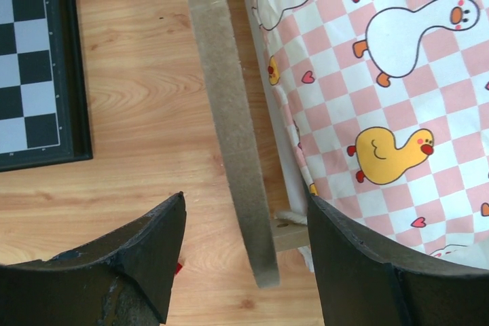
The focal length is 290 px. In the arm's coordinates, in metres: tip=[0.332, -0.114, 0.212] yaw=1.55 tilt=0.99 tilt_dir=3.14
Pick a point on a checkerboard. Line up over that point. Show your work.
Checkerboard: at (462, 96)
Where the gripper would land: (250, 197)
Gap right in the image ≈ 0.124 m
Gap up in the image ≈ 0.060 m
Image right, in the arm's axes = (cos(yaw), sin(yaw)) = (cos(1.55), sin(1.55)) = (0.021, 1.000)
Image up, in the arm's axes = (-sin(yaw), cos(yaw)) = (-1.000, 0.021)
Move = gap right * image right + gap up * image up = 0.124 * (0.021, 1.000) + 0.060 * (-1.000, 0.021) = (-0.057, 0.125) m
New position = tip + move = (0.332, -0.114) + (-0.057, 0.125) = (0.275, 0.011) m
Distance to move = sqrt((-0.057)^2 + 0.125^2) = 0.137 m
Lined up before moving (within 0.02 m)? 0.137 >= 0.02, so no
